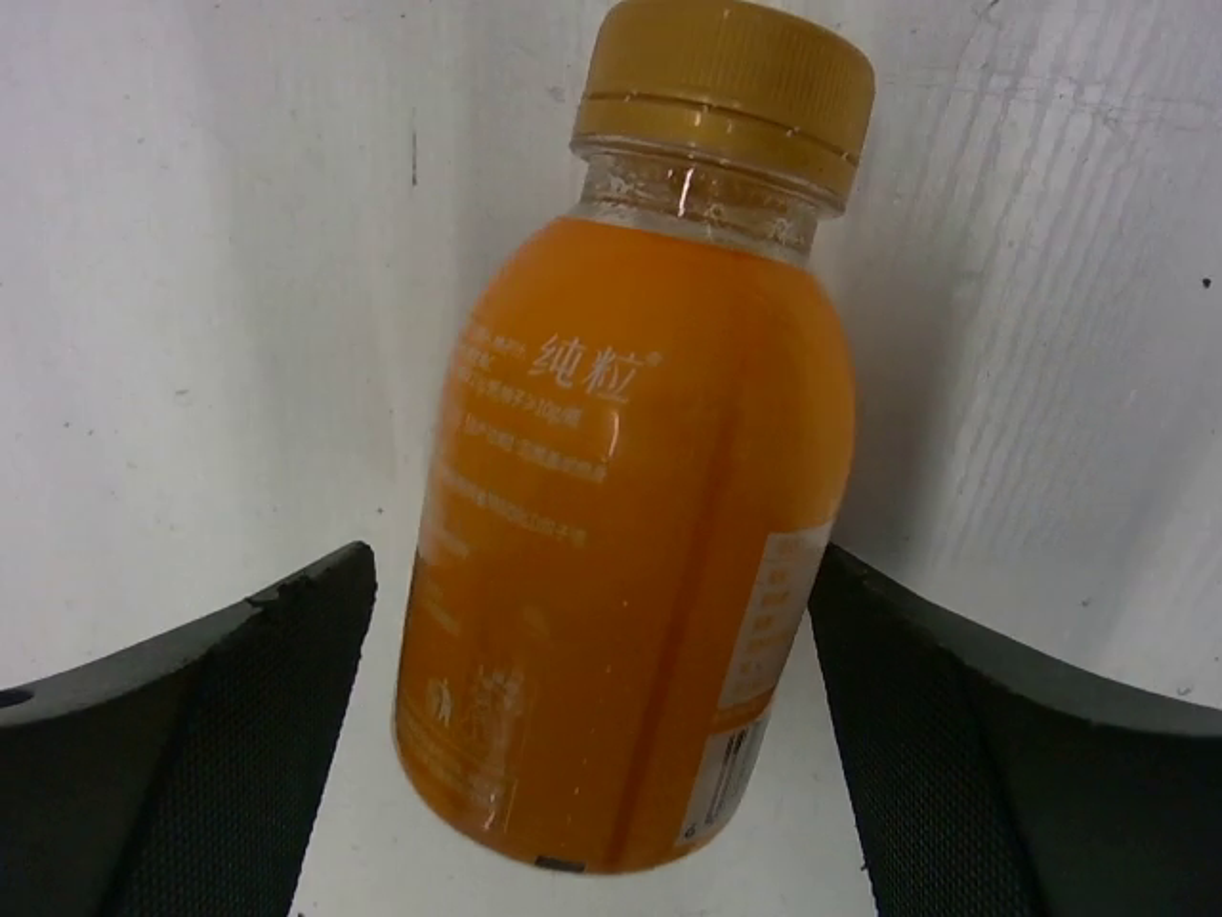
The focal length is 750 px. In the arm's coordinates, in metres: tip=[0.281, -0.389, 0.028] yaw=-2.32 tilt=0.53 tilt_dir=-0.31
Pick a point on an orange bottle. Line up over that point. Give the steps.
Orange bottle: pixel (638, 472)
Going straight down, the gripper lands at: (582, 587)
Error right in the image: about 0.020 m
Error up in the image: about 0.045 m
Image right, in the arm's axes = (cos(yaw), sin(yaw)) = (cos(-2.32), sin(-2.32)) = (-0.681, -0.732)
Image up, in the arm's axes = (-sin(yaw), cos(yaw)) = (0.732, -0.681)
Move = error right * image right + error up * image up = 0.020 * (-0.681, -0.732) + 0.045 * (0.732, -0.681) = (0.019, -0.045) m
Goal = tip + move = (0.281, -0.389) + (0.019, -0.045) = (0.300, -0.434) m
Distance to move = sqrt(0.019^2 + (-0.045)^2) = 0.049 m
Lined up already (within 0.02 m)? 0.049 >= 0.02, so no
